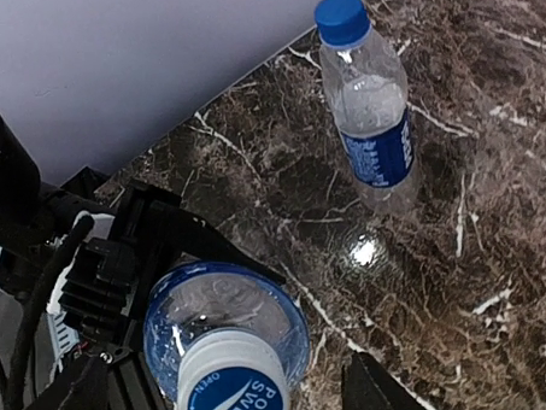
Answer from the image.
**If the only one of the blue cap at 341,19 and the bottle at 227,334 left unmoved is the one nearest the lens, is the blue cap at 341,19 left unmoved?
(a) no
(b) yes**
a

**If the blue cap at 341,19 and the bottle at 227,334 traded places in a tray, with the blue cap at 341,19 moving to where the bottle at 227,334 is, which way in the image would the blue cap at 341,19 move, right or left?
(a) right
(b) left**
b

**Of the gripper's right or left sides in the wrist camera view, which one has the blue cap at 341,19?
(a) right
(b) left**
a

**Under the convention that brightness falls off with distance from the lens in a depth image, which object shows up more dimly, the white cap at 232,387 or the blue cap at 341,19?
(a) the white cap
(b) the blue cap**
b

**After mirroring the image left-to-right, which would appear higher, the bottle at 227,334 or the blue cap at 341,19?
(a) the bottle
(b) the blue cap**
b

